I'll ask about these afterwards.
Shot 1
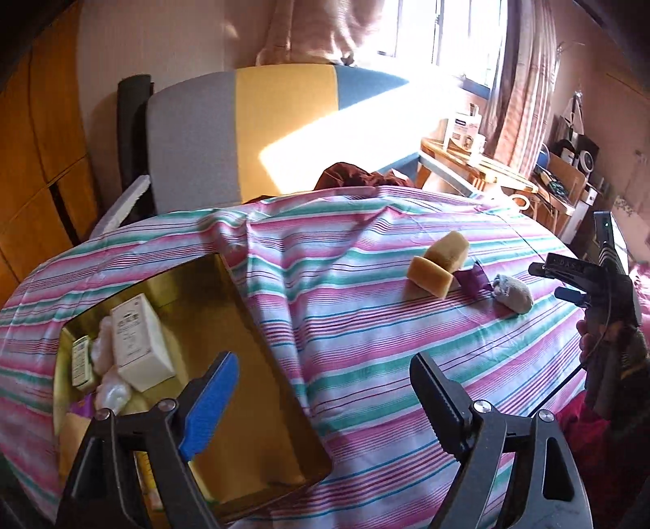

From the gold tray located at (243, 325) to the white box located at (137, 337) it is 12.8 cm.
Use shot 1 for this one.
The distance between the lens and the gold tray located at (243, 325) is 28.4 cm.
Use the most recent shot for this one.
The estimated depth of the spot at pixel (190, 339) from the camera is 26.6 cm.
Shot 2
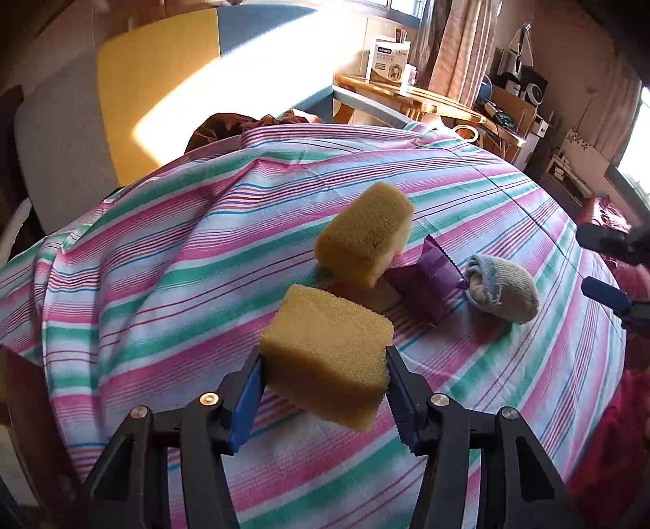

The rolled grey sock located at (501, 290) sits 16.5 cm from the camera.
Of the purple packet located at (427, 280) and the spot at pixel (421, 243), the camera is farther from the spot at pixel (421, 243).
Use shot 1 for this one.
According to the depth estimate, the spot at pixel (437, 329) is 29.4 cm from the camera.
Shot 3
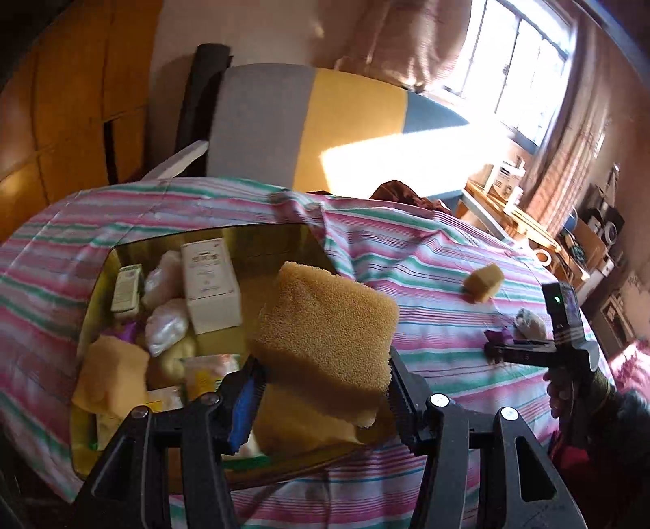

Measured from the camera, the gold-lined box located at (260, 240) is 32.4 cm away.
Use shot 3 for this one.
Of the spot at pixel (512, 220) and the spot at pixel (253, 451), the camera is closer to the spot at pixel (253, 451).
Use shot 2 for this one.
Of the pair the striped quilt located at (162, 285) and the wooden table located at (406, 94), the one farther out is the wooden table.
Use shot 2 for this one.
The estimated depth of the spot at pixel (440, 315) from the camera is 17.7 cm.
